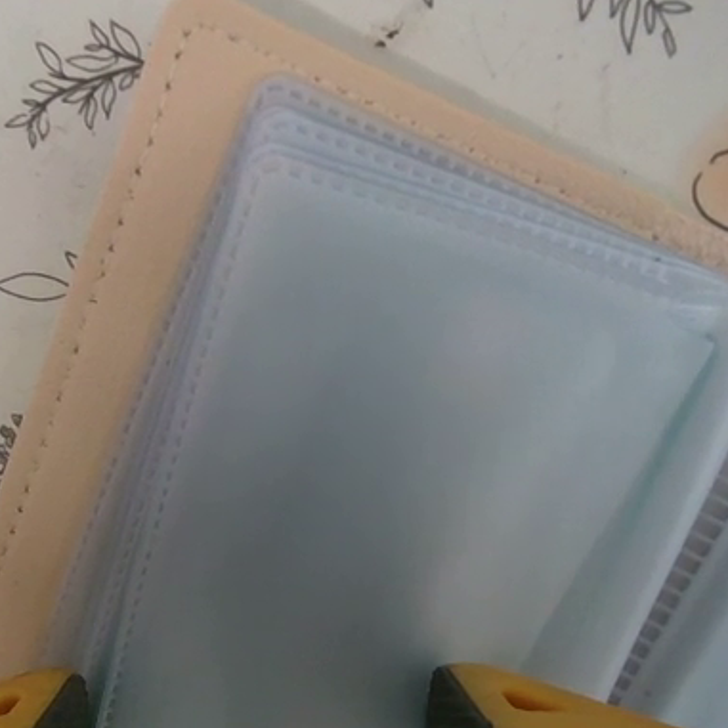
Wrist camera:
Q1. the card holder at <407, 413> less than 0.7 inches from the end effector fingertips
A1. Nope.

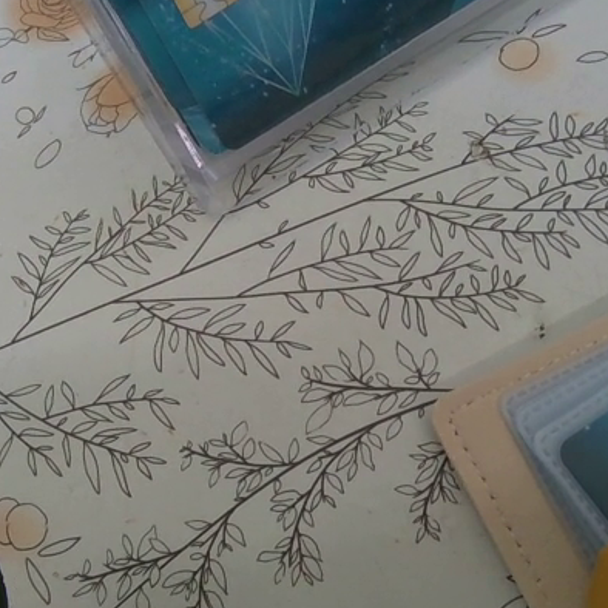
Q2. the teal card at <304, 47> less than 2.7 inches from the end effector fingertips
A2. Nope.

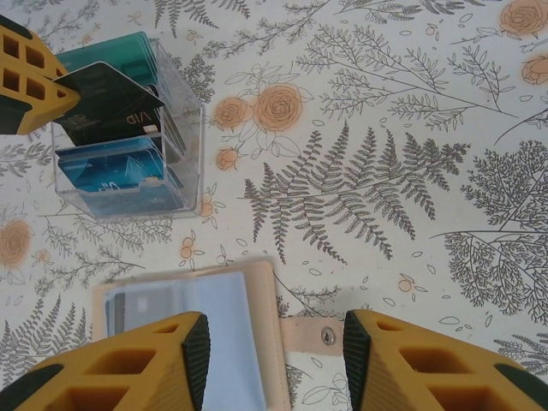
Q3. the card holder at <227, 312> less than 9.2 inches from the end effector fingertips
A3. Yep.

